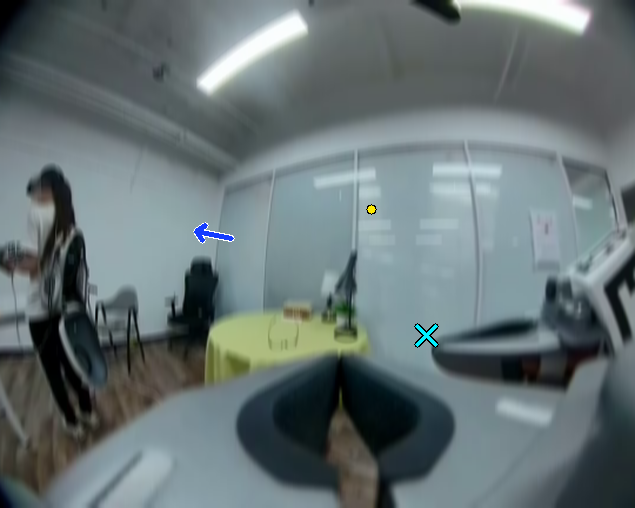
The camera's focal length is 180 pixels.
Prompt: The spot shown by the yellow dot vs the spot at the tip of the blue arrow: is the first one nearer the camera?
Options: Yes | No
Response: Yes

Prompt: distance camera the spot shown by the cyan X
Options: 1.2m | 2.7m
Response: 1.2m

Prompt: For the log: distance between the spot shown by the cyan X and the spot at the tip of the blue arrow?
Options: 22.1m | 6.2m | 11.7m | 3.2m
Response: 3.2m

